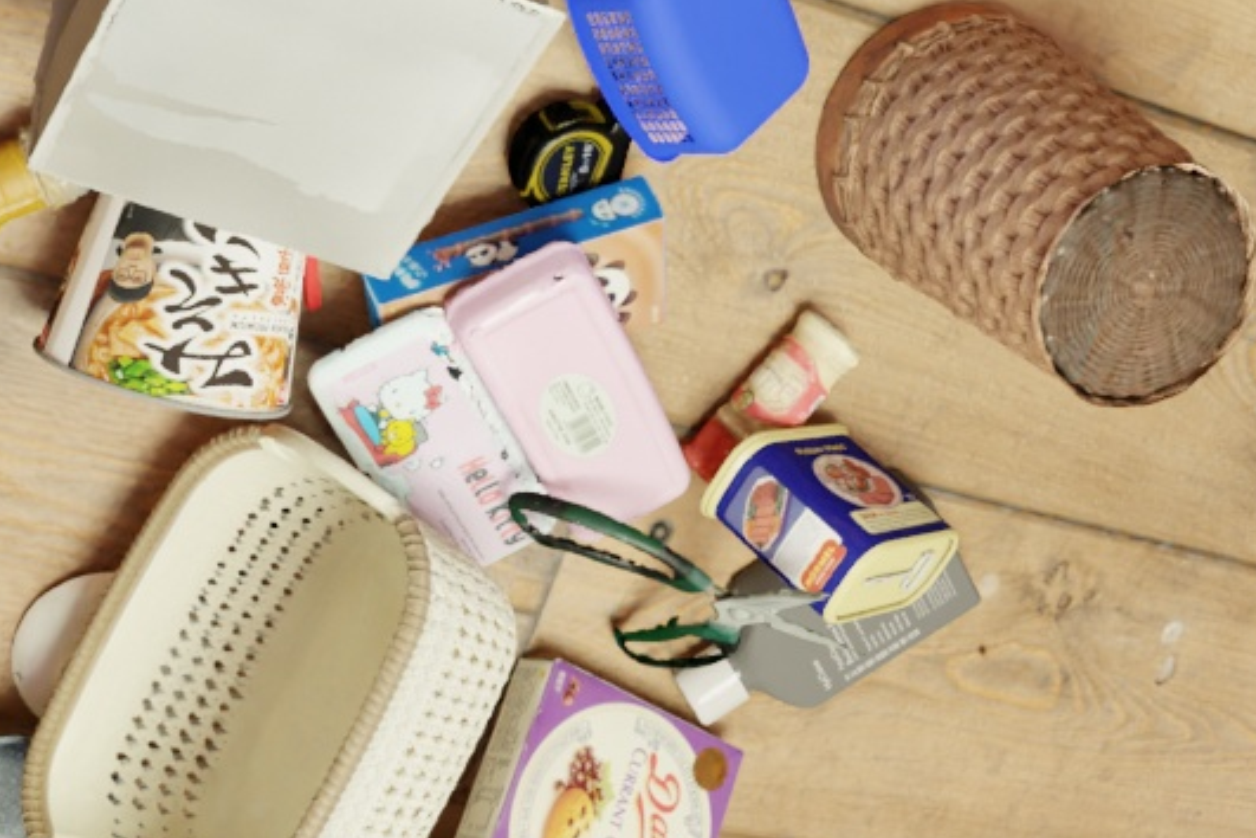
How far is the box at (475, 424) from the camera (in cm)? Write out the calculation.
Opposite edges: (357, 468), (627, 335)
Real size ≈ 15.2 cm
Size in pixels = √((627 − 357)² + (468 − 335)²) = 301 px
Focal length ≈ 2170 px
Distance = focal length × real size ÷ size in pixels = 2170 × 15.2 ÷ 301 = 109.6 cm
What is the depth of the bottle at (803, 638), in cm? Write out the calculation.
Opposite edges: (680, 671), (955, 621)
Real size ≈ 15.9 cm
Size in pixels = √((955 − 680)² + (671 − 621)²) = 280 px
Distance = focal length × real size ÷ size in pixels = 2170 × 15.9 ÷ 280 = 123.2 cm
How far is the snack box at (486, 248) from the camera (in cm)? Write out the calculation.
Opposite edges: (364, 276), (664, 276)
Real size ≈ 15.0 cm
Size in pixels = 664 − 364 = 300 px
Distance = focal length × real size ÷ size in pixels = 2170 × 15.0 ÷ 300 = 108.5 cm
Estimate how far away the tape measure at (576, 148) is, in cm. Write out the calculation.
Opposite edges: (508, 174), (628, 136)
Real size ≈ 6.3 cm
Size in pixels = √((628 − 508)² + (174 − 136)²) = 126 px
Distance = focal length × real size ÷ size in pixels = 2170 × 6.3 ÷ 126 = 108.5 cm
